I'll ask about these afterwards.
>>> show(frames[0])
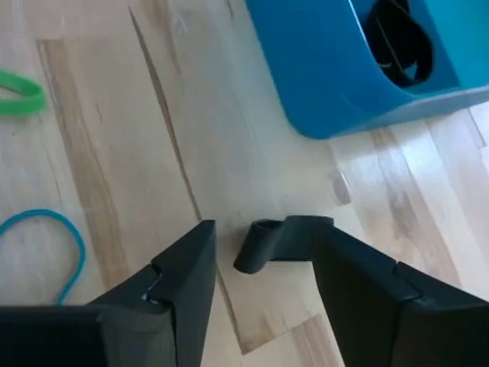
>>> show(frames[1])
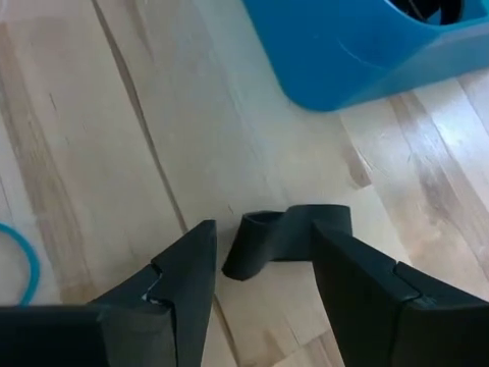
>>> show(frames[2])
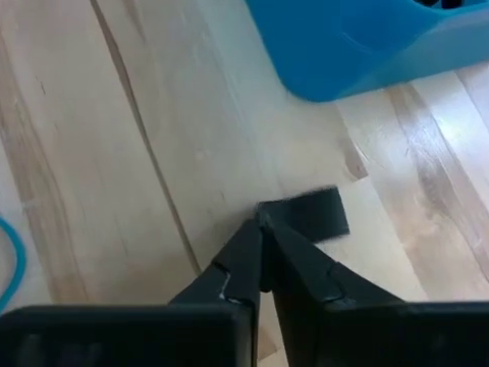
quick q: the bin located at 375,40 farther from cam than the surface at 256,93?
no
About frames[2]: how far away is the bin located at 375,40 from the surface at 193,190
3.1 inches
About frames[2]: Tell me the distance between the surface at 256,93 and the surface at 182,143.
1.6 inches
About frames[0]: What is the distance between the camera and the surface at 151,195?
5.6 inches
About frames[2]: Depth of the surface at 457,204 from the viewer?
6.4 inches
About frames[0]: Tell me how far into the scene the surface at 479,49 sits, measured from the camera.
9.5 inches
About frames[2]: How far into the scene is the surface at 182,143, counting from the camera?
5.0 inches
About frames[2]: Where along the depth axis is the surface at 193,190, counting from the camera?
4.8 inches
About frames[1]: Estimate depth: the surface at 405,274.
2.8 inches
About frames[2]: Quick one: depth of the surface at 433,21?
3.5 inches
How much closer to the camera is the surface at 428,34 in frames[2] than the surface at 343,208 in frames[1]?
1.3 inches
